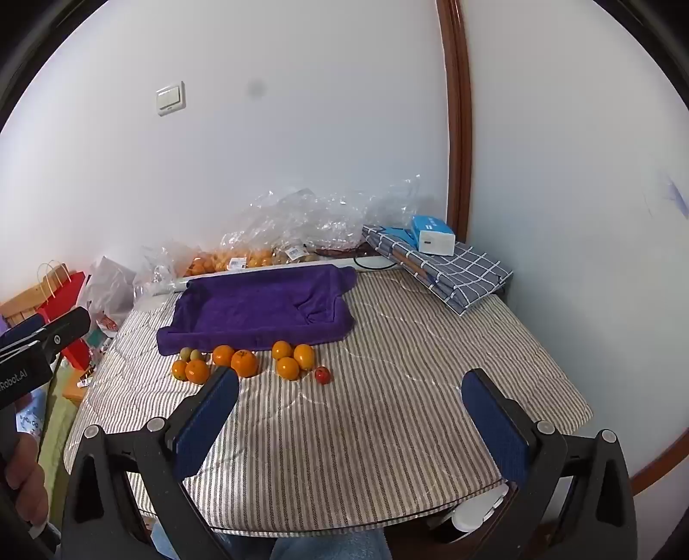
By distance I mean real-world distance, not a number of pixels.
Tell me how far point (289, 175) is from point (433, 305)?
49.3 centimetres

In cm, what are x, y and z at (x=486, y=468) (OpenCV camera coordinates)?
(16.3, 20.9, 23.4)

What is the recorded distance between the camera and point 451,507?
207 millimetres

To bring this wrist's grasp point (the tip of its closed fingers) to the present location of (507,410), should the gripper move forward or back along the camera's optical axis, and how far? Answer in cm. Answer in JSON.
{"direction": "back", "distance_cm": 5.7}

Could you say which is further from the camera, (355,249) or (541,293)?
(355,249)

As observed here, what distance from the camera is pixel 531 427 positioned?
0.063 metres

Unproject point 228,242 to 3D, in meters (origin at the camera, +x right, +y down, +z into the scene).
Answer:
(-0.334, -0.141, 0.671)

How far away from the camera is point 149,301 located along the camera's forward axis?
1.845 ft

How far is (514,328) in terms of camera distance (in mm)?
434

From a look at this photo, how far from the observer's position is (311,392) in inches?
13.89

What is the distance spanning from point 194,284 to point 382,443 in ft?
1.659

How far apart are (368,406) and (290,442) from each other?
4.46 inches

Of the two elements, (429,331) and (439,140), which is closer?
(429,331)

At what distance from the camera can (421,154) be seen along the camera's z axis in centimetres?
67.3

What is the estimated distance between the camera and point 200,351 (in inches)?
16.27

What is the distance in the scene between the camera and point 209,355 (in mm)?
416

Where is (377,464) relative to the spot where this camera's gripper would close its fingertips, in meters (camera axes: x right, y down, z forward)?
(0.032, 0.161, 0.131)

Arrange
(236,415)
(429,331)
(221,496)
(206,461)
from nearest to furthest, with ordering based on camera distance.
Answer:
(221,496)
(206,461)
(236,415)
(429,331)

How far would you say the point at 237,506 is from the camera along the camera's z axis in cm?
20.7

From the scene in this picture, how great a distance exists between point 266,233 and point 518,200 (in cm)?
64.2

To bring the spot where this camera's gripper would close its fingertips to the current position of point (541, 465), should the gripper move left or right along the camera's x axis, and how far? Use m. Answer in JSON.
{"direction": "right", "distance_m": 0.052}

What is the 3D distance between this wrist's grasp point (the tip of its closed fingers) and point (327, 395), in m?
0.244

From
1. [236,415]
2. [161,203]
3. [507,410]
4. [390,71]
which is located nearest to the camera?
[507,410]

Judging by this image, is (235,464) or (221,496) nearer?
(221,496)

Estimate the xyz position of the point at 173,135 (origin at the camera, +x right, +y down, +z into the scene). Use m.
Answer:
(-0.481, -0.432, 0.509)

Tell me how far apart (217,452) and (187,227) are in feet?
2.091

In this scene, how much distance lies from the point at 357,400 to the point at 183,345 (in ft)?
1.066
